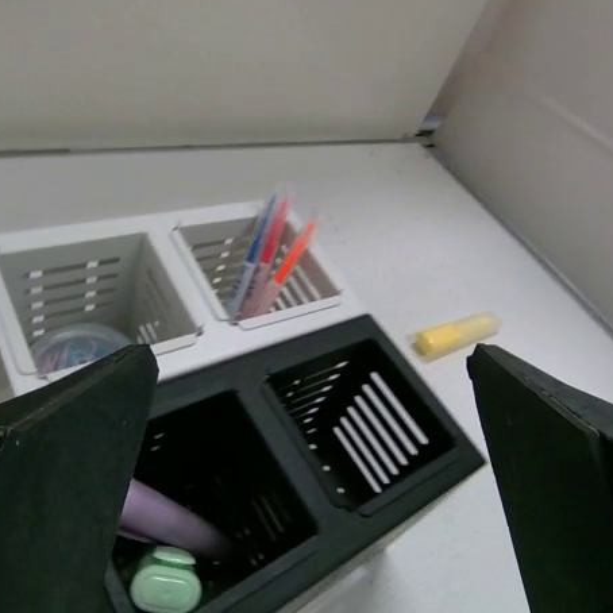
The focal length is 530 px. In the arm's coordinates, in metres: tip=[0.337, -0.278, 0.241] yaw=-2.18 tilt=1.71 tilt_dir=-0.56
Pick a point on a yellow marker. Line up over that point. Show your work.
Yellow marker: at (435, 342)
Where the gripper would land: (185, 605)
Error right in the image ≈ 0.180 m
Error up in the image ≈ 0.230 m
Image right, in the arm's axes = (cos(yaw), sin(yaw)) = (cos(-2.18), sin(-2.18)) = (-0.572, -0.820)
Image up, in the arm's axes = (-sin(yaw), cos(yaw)) = (0.820, -0.572)
Move = error right × image right + error up × image up = 0.180 × (-0.572, -0.820) + 0.230 × (0.820, -0.572) = (0.086, -0.279) m
New position = tip + move = (0.337, -0.278) + (0.086, -0.279) = (0.423, -0.557) m
Distance to move = √(0.086² + (-0.279)²) = 0.292 m
Lined up before moving (within 0.02 m)? 0.292 ≥ 0.02, so no
